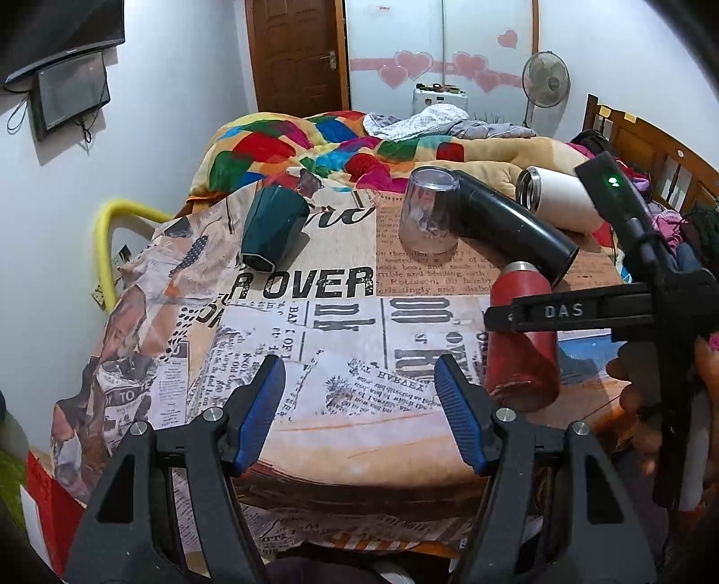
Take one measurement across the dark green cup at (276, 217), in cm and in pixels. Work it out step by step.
True size: about 10.1 cm
Edges: (256, 270), (288, 188)
Apparent size = sqrt((288 - 256)^2 + (270 - 188)^2) = 88 px
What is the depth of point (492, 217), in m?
0.281
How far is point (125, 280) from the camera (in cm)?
42.8
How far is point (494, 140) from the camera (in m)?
0.648
